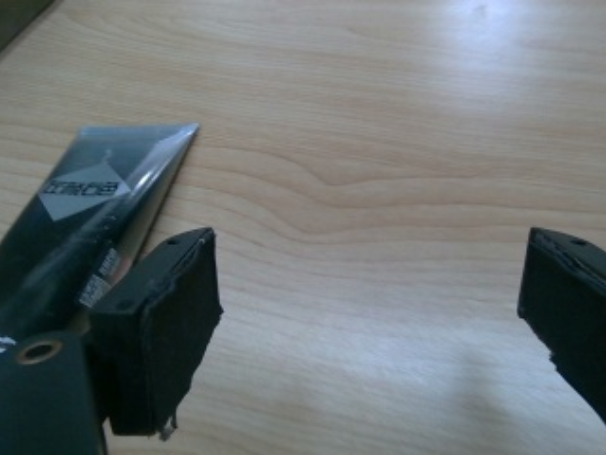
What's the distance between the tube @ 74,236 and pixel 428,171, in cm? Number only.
13.8
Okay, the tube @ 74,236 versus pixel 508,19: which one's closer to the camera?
tube @ 74,236
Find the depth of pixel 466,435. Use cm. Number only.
11.8
